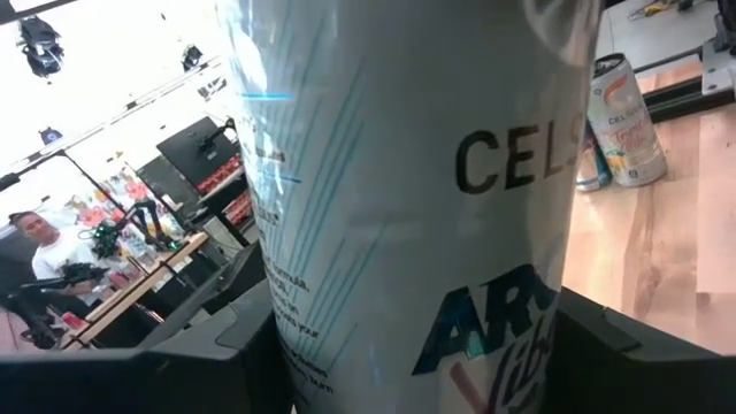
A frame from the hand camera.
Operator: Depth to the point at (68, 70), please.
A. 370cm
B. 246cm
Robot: A
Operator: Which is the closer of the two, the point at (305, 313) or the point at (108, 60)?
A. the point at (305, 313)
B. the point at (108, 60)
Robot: A
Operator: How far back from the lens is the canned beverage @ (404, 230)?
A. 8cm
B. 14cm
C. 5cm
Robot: C
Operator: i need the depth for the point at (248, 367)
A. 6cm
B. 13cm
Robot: A
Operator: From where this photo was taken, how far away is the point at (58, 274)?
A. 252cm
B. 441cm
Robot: A
